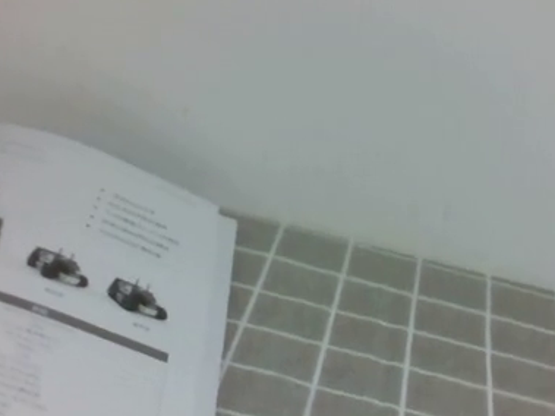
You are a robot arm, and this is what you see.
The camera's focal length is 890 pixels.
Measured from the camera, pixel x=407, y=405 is 0.470m away.
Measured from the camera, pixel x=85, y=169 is 0.548m away.
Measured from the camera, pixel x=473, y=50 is 0.539m away.
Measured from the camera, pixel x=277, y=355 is 0.485m away.
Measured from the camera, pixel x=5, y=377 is 0.378m away.
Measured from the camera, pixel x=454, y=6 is 0.528m away.
